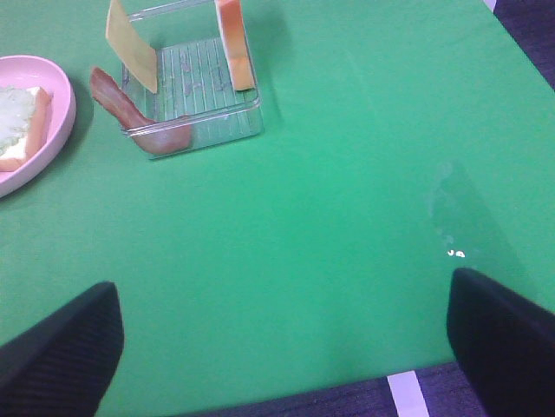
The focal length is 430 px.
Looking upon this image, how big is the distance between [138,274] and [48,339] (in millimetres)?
289

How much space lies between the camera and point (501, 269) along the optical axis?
1.070 ft

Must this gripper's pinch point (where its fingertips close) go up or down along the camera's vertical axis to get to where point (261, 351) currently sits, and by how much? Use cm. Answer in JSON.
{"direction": "down", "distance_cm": 8.4}

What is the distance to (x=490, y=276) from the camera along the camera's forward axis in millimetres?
324

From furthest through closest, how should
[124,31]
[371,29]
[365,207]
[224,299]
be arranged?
[371,29] → [124,31] → [365,207] → [224,299]

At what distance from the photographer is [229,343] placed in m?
0.324

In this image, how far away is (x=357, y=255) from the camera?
348 mm

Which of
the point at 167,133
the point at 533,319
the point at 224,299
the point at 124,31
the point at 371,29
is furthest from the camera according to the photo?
the point at 371,29

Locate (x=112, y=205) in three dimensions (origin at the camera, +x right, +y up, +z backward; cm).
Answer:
(-15.5, -1.1, -40.8)

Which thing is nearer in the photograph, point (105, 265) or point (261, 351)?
point (261, 351)

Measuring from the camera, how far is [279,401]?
303 mm

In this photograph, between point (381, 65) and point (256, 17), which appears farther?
point (256, 17)

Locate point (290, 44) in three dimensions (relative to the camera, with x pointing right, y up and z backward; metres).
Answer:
(0.014, 0.171, -0.501)

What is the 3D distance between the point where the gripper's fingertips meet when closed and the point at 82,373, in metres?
0.050

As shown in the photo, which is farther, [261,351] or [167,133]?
[167,133]

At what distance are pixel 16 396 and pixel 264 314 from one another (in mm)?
266

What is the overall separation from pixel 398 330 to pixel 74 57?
1.589 ft

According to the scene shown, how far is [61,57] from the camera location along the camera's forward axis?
1.778ft

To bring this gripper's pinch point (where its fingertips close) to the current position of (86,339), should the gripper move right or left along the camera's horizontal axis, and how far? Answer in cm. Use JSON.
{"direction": "left", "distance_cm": 4.4}

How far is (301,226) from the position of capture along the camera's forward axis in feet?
1.213

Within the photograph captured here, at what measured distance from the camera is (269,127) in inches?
17.19

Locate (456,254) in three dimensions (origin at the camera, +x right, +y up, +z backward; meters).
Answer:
(0.138, -0.048, -0.337)

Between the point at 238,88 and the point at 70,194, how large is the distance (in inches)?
7.78

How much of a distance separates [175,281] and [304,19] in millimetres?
345

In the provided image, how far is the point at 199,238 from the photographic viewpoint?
0.376 metres

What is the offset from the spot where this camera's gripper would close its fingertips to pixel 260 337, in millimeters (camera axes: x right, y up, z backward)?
(-13, -76, -203)

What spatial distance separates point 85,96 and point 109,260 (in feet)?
0.717
